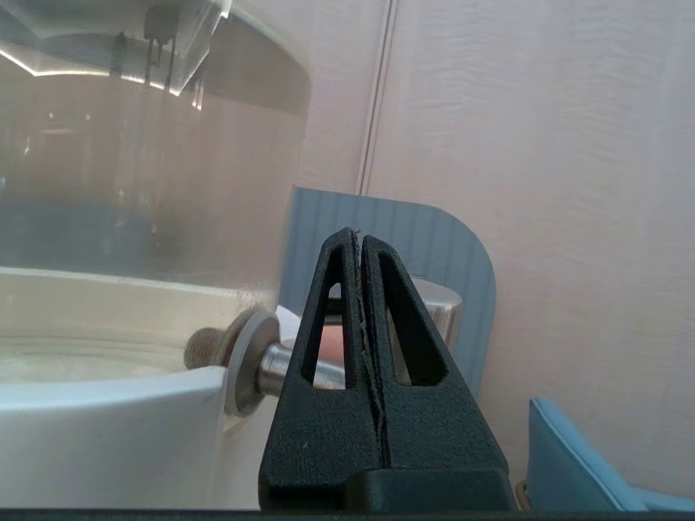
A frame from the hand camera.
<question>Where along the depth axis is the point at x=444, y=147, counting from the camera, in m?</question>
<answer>The point at x=444, y=147 sits about 1.008 m away.</answer>
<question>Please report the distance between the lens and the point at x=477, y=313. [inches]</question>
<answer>39.4 in from the camera.</answer>
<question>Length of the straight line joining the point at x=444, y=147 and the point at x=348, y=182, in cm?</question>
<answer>Estimated: 21.3 cm.</answer>
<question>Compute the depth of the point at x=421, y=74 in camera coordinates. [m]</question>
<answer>It's roughly 1.007 m from the lens.</answer>
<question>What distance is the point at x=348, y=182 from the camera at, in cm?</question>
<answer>I'd say 105.2 cm.</answer>
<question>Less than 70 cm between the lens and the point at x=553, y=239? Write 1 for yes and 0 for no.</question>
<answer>0</answer>
